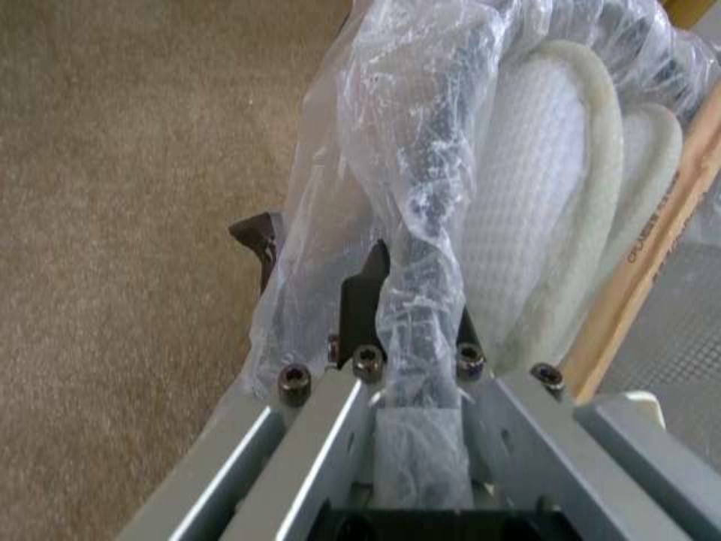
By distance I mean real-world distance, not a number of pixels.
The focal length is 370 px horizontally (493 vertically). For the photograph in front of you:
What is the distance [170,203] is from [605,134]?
1.303 ft

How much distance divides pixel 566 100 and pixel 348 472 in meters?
0.13

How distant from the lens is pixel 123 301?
0.34 m

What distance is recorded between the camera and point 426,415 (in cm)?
8.9

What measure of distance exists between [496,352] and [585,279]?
0.130 feet

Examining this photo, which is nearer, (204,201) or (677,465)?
(677,465)

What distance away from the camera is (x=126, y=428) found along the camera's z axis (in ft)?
1.01

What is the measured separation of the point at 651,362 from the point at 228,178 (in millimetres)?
417

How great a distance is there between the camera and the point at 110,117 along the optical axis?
411mm

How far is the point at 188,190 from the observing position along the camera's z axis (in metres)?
0.41

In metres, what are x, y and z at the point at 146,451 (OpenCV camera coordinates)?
(-0.179, 0.113, 0.306)

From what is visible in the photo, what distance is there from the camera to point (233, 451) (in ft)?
0.25

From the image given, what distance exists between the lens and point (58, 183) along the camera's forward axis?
36.2 cm

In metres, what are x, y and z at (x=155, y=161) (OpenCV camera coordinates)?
(-0.229, -0.093, 0.412)

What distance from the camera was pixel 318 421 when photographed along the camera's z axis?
0.267 feet

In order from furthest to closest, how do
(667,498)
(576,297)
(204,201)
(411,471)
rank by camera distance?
(204,201) → (576,297) → (411,471) → (667,498)

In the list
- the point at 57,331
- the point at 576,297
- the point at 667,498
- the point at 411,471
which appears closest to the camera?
the point at 667,498

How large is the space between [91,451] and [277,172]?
0.29m

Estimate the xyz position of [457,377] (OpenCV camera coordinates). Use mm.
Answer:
(27, 22, 104)

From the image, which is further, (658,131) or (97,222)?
(97,222)

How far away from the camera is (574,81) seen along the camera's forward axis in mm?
146

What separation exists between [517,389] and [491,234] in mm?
64

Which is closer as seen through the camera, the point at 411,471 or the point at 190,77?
the point at 411,471
